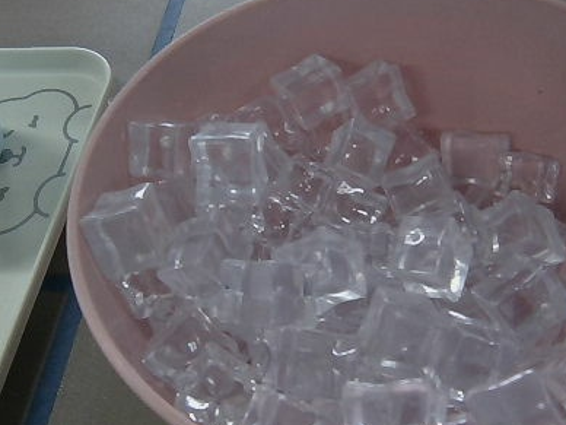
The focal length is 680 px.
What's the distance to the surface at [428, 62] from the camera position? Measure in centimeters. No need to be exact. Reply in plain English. I'd estimate 28 centimeters.
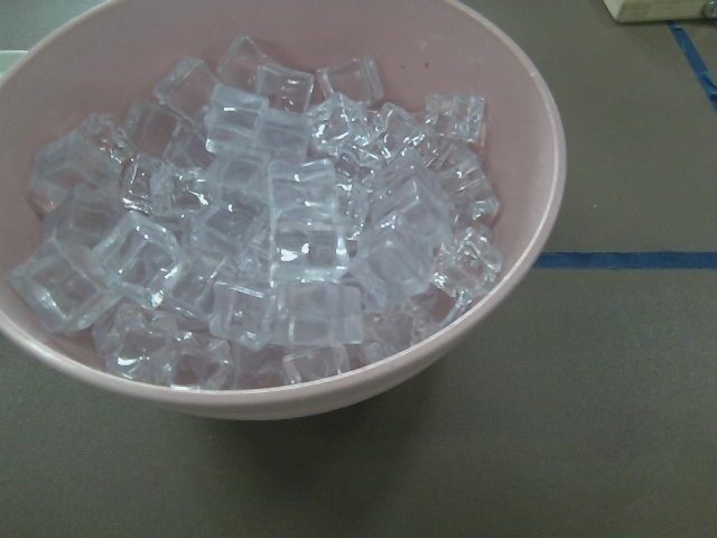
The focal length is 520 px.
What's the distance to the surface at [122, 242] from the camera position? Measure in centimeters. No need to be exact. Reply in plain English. I'd estimate 18 centimeters.
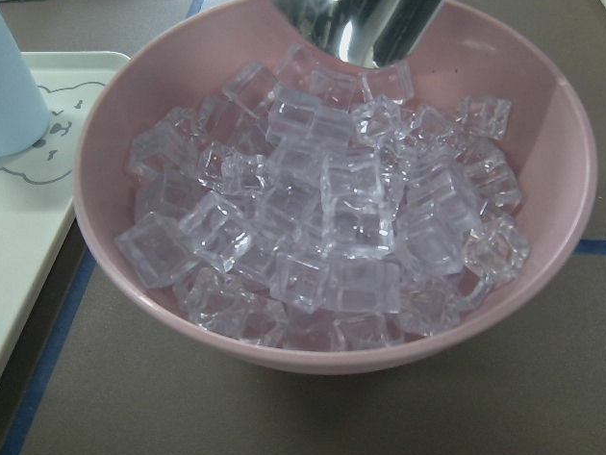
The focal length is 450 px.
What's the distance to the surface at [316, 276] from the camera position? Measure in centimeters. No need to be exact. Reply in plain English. I'd estimate 18 centimeters.
